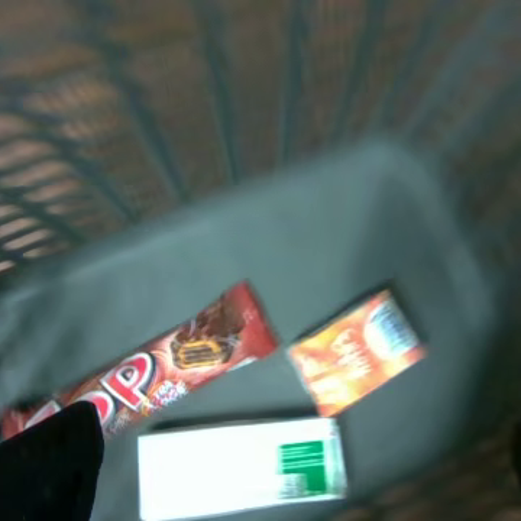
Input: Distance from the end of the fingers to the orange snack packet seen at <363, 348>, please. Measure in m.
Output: Around 0.216 metres to the orange snack packet seen at <363, 348>.
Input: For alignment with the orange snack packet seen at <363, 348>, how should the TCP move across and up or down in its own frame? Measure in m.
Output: To center the orange snack packet seen at <363, 348> on the tool axis, the gripper moves 0.039 metres right and 0.113 metres down.
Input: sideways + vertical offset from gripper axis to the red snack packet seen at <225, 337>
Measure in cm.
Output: To line the gripper up with the red snack packet seen at <225, 337> in its own frame, it should move 5.3 centimetres left and 11.2 centimetres down.
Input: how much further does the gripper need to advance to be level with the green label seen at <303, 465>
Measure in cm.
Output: About 14.1 centimetres along the axis.
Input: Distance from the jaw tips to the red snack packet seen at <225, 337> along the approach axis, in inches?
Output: That'd be 7.4 inches.
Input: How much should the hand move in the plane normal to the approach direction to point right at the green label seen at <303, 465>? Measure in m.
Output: To center the green label seen at <303, 465> on the tool axis, the gripper moves 0.001 metres left and 0.177 metres down.
